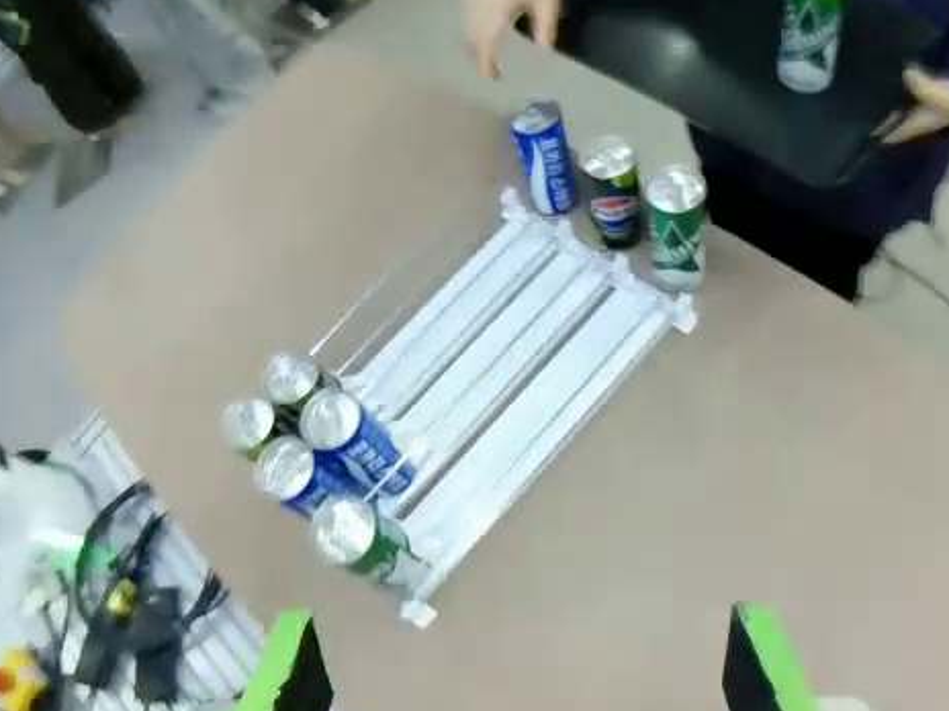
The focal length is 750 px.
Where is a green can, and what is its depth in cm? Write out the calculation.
Position in the image: (675, 193)
Endpoints: (649, 227), (704, 227)
Size in the image = 704 - 649 = 55 px
Actual size ≈ 4.8 cm
Distance from the camera = focal length × actual size / size in the image = 750 × 4.8 / 55 = 65.5 cm
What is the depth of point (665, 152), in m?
1.938
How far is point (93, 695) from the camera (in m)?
0.783
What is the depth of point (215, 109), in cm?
234.8
